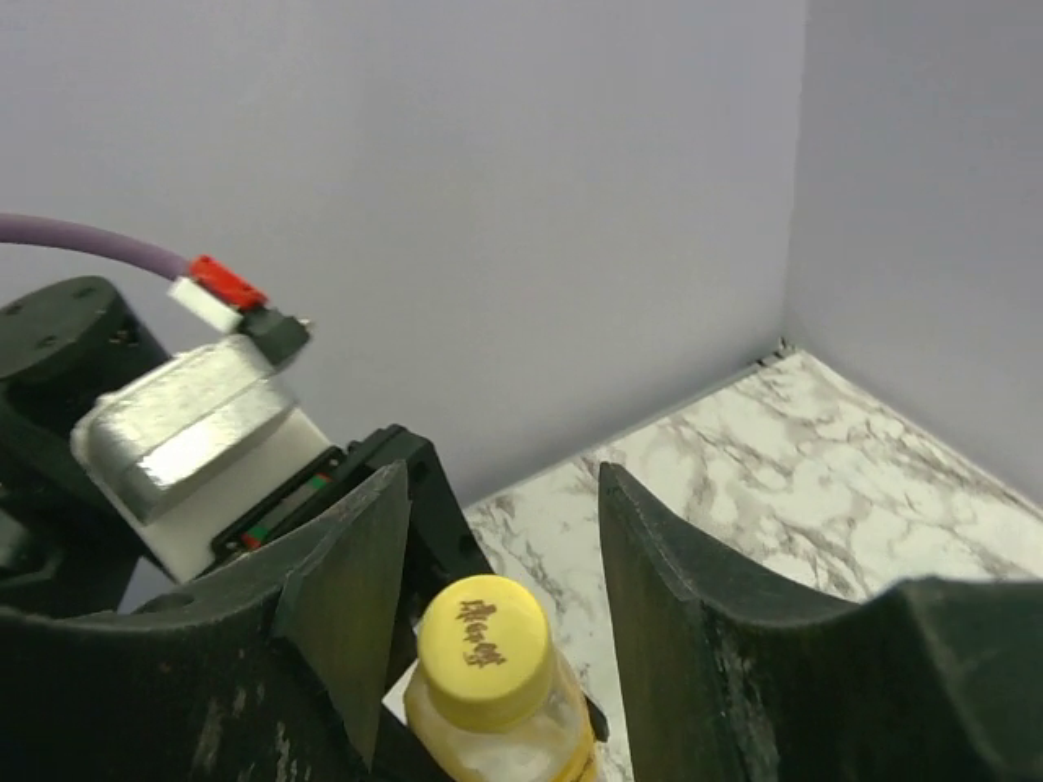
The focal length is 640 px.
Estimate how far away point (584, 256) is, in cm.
71.0
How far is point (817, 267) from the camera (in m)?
0.823
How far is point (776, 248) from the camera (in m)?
0.839
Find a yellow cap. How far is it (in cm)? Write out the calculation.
Position in the image: (483, 644)
Endpoints: (470, 579), (502, 730)
Size in the image = √((502 - 470)² + (730 - 579)²) = 154 px
Physical size ≈ 3.5 cm
Depth = focal length × physical size / size in the image = 640 × 3.5 / 154 = 14.5 cm
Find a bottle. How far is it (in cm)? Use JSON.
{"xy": [494, 696], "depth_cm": 13.8}
